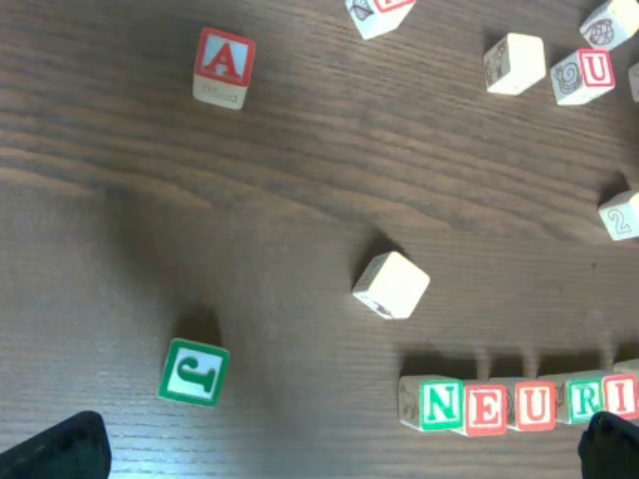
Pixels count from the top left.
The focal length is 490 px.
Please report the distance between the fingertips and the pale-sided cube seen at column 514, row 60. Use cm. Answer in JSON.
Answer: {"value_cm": 32.1}
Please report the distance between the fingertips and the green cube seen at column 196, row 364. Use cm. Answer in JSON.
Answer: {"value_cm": 17.0}
